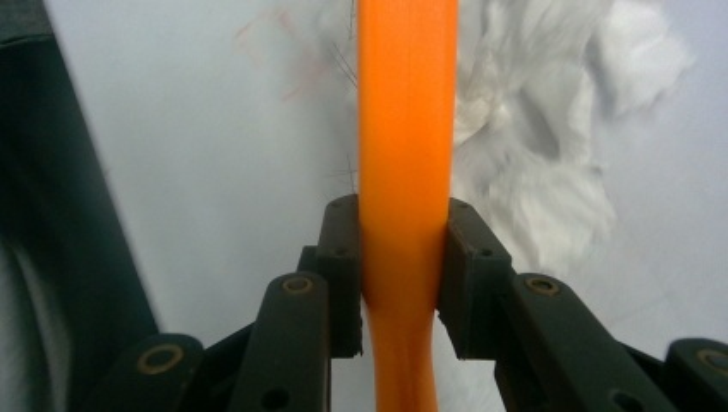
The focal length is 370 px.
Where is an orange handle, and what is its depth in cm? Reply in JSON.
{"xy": [407, 28], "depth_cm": 7.8}
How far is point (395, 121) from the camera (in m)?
0.083
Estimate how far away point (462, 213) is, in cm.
9.5
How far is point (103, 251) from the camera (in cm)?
25.2
